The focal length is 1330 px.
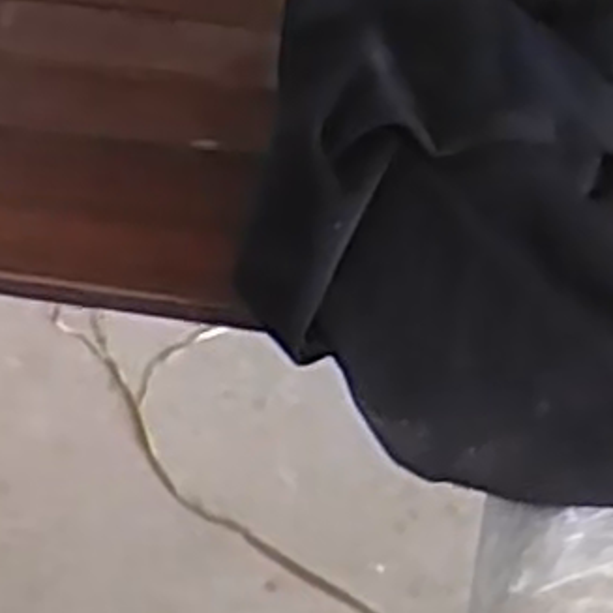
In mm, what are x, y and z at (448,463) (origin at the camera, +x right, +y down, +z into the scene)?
(34, 37, 313)

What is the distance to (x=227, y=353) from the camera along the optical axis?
148.3 centimetres

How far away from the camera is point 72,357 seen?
147.2 cm

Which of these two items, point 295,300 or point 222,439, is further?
point 222,439

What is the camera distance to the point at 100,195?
355 mm

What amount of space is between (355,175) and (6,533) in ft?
3.659

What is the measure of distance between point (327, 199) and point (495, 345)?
0.161 feet

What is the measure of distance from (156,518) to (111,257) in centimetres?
102.6

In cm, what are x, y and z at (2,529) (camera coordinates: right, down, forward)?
(-31.0, 22.6, 133.0)

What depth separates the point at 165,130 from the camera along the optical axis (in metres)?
0.367

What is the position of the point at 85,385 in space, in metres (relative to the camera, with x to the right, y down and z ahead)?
(-0.241, 0.086, 1.442)

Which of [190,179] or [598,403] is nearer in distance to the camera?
[598,403]

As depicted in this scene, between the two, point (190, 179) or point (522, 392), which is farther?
point (190, 179)

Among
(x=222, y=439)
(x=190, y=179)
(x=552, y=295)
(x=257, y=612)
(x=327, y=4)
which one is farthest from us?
(x=222, y=439)

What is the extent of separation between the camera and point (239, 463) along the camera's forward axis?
1.386 m

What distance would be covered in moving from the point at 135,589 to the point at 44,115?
0.981 metres

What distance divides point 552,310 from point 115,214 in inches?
4.87

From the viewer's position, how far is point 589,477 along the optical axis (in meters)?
0.300

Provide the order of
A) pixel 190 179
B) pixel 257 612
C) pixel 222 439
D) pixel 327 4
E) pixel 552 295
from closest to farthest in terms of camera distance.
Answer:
pixel 552 295
pixel 327 4
pixel 190 179
pixel 257 612
pixel 222 439

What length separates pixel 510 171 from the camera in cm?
29.1

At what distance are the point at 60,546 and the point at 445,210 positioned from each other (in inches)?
43.29

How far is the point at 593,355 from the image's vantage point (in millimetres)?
288

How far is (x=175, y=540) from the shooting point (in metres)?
1.321
